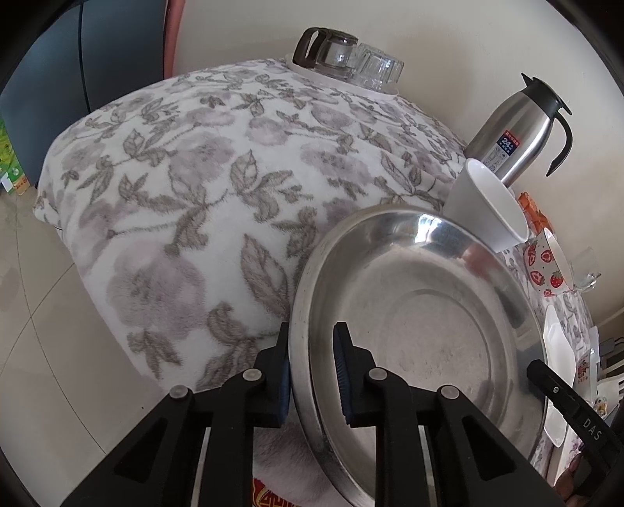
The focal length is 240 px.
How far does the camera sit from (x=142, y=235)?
13.8 cm

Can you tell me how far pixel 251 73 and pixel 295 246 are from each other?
38.6 centimetres

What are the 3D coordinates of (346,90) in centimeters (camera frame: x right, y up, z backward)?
(6.8, 34.0, -36.2)

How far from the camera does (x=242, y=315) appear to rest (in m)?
0.135

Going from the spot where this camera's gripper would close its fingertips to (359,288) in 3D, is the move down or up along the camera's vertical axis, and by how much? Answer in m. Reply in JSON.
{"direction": "up", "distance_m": 0.022}

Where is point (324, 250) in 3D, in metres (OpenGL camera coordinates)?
(0.007, 0.009, -0.124)

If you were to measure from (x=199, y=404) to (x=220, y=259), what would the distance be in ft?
0.326

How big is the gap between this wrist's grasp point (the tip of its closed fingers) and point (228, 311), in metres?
0.049

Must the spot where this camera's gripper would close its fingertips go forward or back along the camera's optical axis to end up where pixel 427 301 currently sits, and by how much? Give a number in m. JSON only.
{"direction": "forward", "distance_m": 0.036}

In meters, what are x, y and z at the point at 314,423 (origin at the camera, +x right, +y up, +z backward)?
(0.001, -0.059, -0.078)

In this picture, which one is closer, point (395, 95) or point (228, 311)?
point (228, 311)

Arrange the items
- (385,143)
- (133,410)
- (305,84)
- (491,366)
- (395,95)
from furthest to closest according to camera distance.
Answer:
1. (395,95)
2. (305,84)
3. (385,143)
4. (491,366)
5. (133,410)

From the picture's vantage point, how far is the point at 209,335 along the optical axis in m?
0.124

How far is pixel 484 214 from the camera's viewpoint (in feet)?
0.597

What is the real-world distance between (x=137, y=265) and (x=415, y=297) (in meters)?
0.196

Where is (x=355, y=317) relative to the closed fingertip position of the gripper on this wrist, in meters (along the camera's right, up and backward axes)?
(0.027, 0.005, -0.013)

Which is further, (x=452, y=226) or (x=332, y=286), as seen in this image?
(x=452, y=226)

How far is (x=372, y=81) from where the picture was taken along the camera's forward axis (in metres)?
0.372

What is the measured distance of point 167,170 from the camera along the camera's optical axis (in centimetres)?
16.9

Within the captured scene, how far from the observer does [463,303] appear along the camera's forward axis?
0.578 ft

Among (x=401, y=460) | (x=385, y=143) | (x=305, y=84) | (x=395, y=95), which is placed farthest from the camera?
(x=395, y=95)

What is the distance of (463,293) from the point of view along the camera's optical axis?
18.1 centimetres

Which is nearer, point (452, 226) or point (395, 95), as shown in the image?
point (452, 226)

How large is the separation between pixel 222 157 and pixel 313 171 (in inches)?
3.37

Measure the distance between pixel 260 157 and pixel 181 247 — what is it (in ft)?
0.374

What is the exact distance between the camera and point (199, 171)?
0.177 meters

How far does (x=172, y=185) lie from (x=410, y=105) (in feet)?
1.845
